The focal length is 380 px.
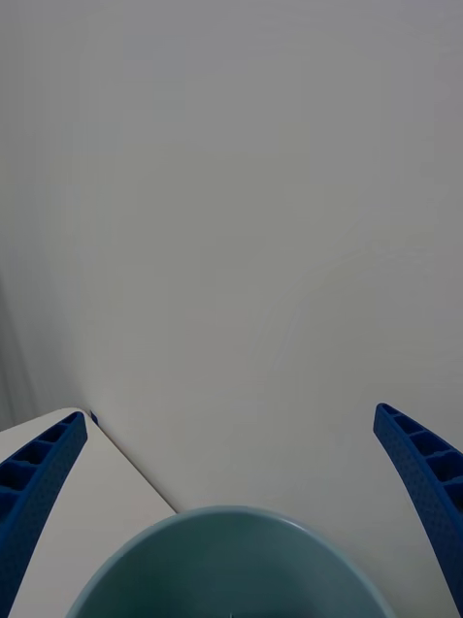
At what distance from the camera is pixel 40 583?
1.312 feet

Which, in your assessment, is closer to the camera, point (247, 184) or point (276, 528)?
point (276, 528)

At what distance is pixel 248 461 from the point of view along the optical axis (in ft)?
1.217

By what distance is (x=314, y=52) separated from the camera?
0.236 metres

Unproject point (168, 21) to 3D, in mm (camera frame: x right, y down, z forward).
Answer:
(-55, -249, 328)

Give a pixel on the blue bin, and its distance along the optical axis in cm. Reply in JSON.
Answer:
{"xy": [233, 570], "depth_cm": 24.5}

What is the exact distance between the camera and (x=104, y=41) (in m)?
0.407

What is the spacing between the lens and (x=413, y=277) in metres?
0.221

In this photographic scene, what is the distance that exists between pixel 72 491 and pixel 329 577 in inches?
16.34

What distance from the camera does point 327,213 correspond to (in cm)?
25.3

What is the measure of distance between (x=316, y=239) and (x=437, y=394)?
123mm

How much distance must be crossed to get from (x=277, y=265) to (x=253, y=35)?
0.162m

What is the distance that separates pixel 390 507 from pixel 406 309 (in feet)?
0.471

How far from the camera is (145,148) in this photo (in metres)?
0.393

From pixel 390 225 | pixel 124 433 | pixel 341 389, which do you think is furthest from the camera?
pixel 124 433

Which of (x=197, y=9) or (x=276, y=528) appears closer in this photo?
(x=276, y=528)

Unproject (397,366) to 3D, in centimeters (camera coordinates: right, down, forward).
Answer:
(10.4, 3.6, 23.9)

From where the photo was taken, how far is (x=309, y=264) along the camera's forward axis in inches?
10.76
